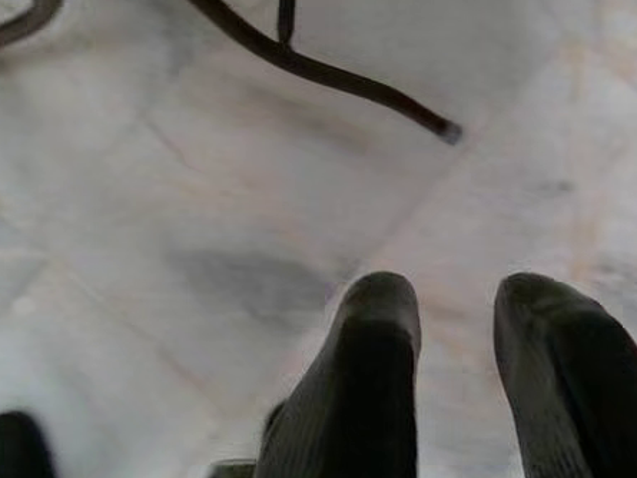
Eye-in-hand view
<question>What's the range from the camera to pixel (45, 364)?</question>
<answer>Depth: 67.1 cm.</answer>
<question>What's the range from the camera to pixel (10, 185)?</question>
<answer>Depth: 71.7 cm.</answer>
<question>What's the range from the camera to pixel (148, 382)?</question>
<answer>Depth: 66.3 cm.</answer>
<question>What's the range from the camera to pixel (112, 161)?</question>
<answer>Depth: 71.8 cm.</answer>
